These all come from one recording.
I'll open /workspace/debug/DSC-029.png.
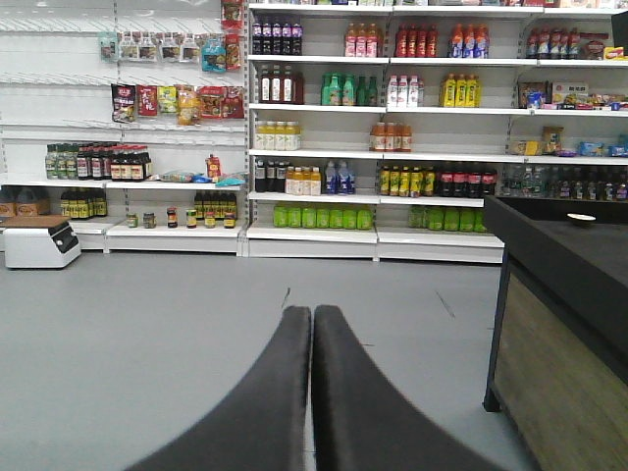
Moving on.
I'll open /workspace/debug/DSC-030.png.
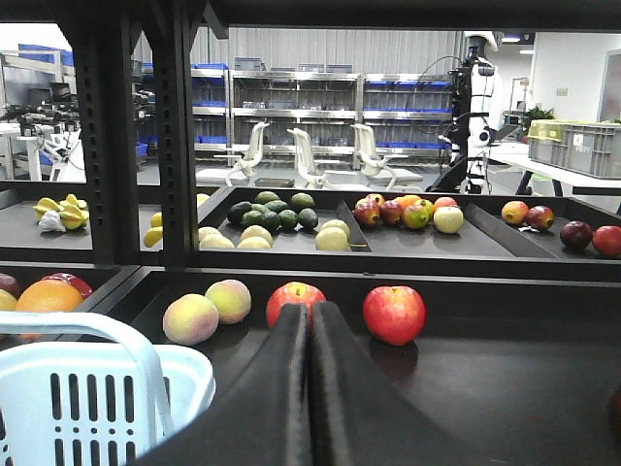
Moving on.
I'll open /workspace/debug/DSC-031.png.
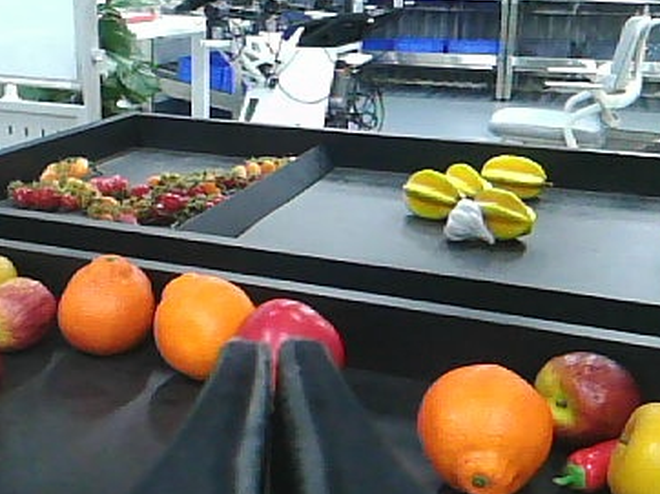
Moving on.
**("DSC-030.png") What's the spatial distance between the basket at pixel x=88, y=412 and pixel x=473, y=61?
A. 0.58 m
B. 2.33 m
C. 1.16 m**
B

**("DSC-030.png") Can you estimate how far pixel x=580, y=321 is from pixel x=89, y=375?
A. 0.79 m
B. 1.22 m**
A

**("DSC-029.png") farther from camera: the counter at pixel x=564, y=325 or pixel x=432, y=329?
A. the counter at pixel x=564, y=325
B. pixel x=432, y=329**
B

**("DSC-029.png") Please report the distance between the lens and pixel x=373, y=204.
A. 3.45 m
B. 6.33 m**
A

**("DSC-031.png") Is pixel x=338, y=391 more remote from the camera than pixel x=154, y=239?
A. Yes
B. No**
B

